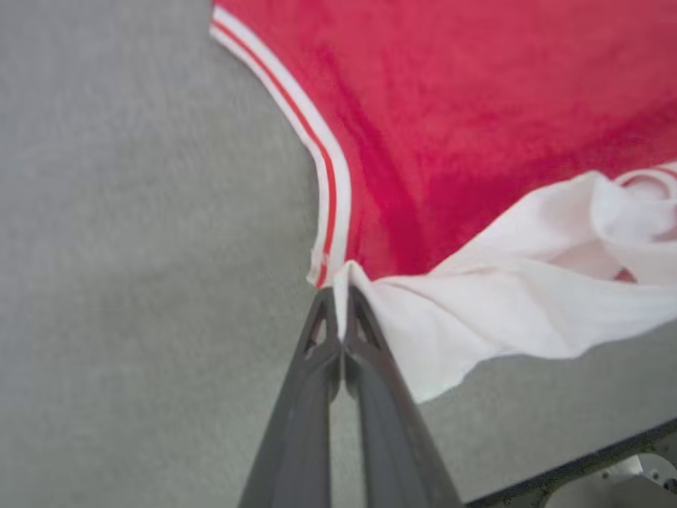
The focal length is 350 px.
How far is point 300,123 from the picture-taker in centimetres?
18.5

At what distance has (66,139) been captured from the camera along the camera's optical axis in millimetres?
207

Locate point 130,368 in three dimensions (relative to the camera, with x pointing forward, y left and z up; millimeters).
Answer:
(194, 116, -64)

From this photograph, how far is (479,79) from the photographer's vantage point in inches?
7.47

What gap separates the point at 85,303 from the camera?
0.197m

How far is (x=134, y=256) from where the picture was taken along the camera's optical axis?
19.6 centimetres

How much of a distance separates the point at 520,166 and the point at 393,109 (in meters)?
0.079

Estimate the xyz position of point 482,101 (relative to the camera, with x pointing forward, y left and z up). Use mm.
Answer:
(191, -81, 86)

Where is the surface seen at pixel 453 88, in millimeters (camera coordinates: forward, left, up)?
(189, -64, 93)

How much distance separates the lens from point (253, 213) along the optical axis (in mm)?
193

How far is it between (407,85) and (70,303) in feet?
0.747

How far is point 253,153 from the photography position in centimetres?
19.6

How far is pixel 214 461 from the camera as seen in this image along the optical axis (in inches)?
7.65

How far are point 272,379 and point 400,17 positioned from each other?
211 millimetres

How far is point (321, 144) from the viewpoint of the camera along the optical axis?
18.1 centimetres

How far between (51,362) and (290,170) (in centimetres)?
17.7

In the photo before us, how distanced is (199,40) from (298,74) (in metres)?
0.076

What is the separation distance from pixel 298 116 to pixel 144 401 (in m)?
0.179
